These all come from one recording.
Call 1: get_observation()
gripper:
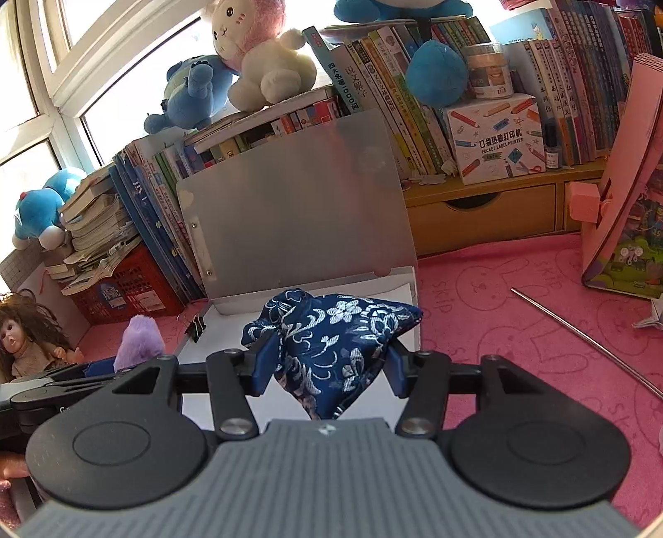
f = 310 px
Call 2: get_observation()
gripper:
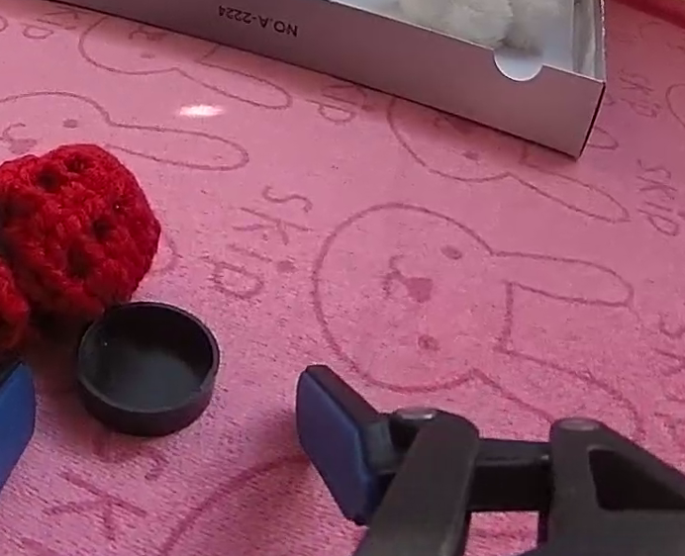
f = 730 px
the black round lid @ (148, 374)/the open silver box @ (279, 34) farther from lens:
open silver box
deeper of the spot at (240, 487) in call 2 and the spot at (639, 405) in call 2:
spot at (639, 405) in call 2
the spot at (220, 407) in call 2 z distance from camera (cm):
17.3
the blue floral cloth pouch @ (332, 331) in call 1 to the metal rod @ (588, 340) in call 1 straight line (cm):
26.0
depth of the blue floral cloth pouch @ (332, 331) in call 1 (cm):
12.1
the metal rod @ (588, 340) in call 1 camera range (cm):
20.5
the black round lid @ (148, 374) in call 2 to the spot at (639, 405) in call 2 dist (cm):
13.7
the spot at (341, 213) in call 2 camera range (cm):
23.8
